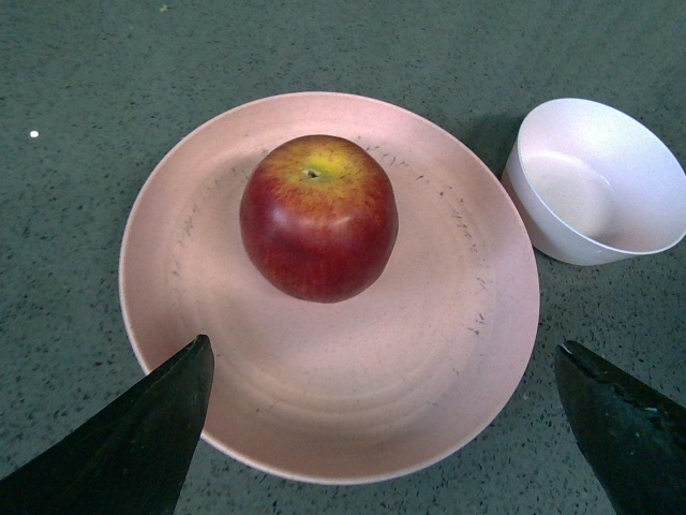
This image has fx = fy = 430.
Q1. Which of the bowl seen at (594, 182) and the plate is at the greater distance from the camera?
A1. The bowl.

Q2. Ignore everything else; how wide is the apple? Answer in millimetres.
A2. 73 mm.

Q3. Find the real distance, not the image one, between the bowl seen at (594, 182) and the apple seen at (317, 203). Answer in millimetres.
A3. 238 mm.

